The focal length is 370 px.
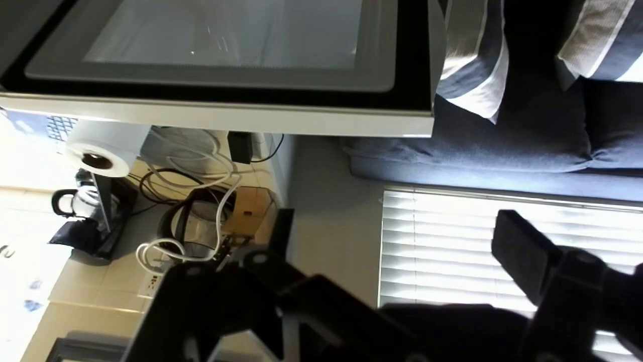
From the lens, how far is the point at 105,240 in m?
1.089

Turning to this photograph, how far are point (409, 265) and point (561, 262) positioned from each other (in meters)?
1.124

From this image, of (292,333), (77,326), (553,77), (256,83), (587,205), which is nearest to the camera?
(292,333)

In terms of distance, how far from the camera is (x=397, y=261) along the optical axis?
3.927 ft

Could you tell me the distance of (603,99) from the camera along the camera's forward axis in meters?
0.958

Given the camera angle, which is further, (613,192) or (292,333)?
(613,192)

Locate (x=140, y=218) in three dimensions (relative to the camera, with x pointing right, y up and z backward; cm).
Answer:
(-59.5, -11.7, -119.6)

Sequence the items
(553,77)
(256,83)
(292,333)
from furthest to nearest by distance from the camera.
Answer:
(553,77)
(256,83)
(292,333)

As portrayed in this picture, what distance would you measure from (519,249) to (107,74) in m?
0.377

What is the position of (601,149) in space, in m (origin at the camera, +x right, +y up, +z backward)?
(0.716, 0.086, -0.954)

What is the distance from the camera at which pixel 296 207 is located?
1.247 m

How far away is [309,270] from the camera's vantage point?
116.8cm

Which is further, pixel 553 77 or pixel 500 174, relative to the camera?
pixel 500 174

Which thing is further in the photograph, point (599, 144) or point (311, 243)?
point (311, 243)

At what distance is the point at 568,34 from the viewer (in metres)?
0.836

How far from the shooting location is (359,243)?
120.2 cm

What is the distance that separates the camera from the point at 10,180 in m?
1.268

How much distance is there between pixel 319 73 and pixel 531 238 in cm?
25.2

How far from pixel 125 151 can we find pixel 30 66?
0.138 metres

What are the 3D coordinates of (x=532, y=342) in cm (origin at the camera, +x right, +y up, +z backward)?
(4.1, -3.2, -7.3)

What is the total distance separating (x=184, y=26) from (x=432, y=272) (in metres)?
1.036

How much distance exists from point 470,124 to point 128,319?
1.108 metres

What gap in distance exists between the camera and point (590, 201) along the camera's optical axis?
4.022ft
